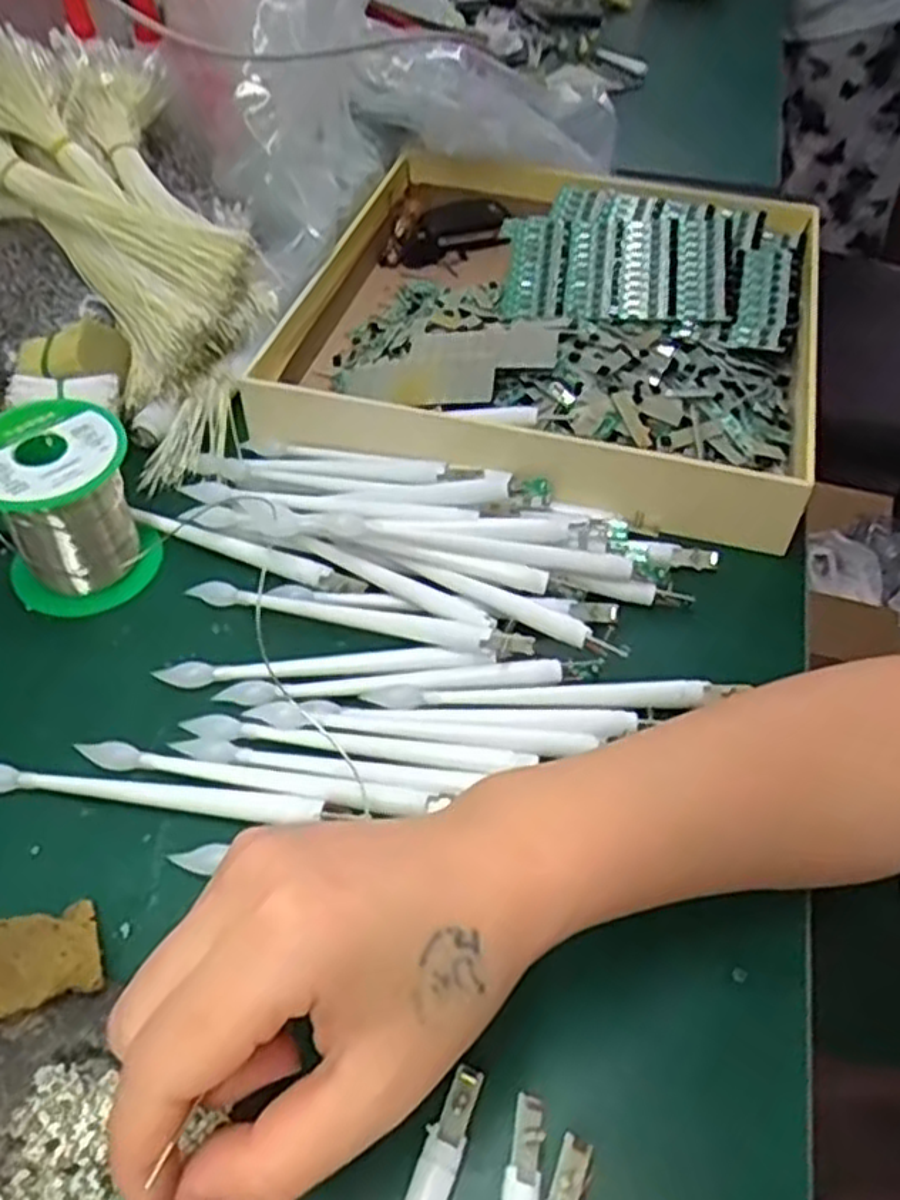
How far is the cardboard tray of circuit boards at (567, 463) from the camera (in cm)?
52.3
